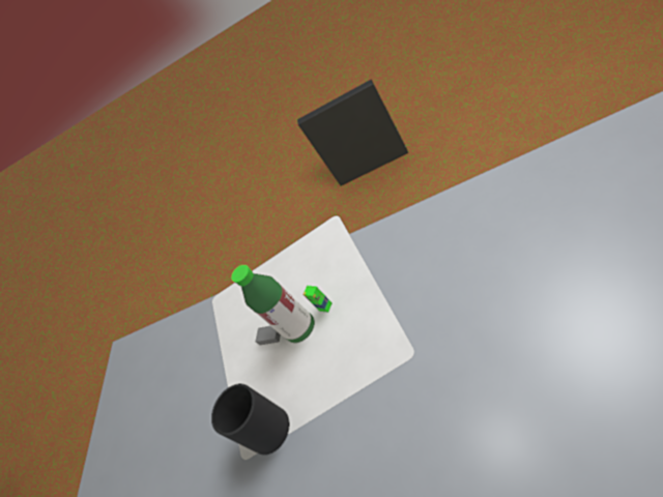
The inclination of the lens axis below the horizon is 42 degrees.
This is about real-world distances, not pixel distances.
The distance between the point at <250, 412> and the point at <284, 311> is 0.16 m.
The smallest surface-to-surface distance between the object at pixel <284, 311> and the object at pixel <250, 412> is 0.11 m.
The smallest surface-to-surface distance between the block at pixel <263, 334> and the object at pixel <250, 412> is 0.11 m.
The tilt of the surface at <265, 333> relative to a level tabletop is 1 degree.
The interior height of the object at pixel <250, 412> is 0.09 m.
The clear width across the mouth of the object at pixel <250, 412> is 0.07 m.
